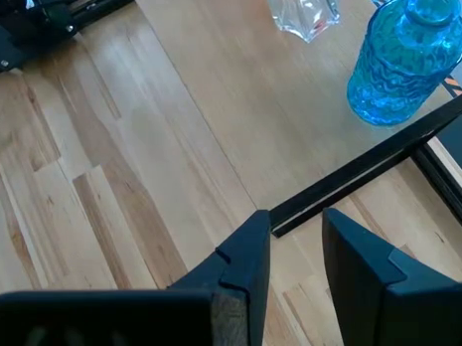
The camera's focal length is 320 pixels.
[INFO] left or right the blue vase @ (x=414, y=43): Right
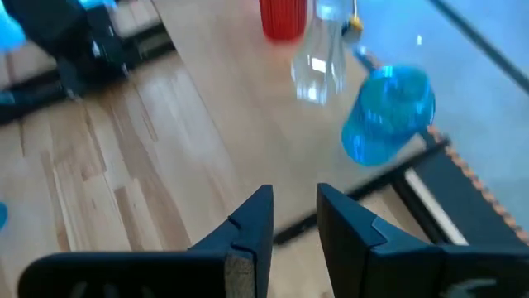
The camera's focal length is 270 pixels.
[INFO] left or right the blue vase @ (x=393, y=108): Right
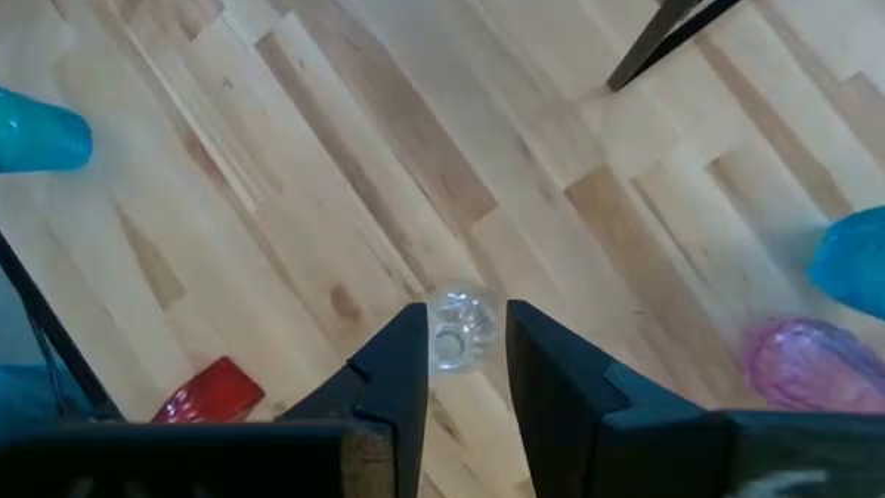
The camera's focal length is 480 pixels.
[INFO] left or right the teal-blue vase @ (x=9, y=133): Left
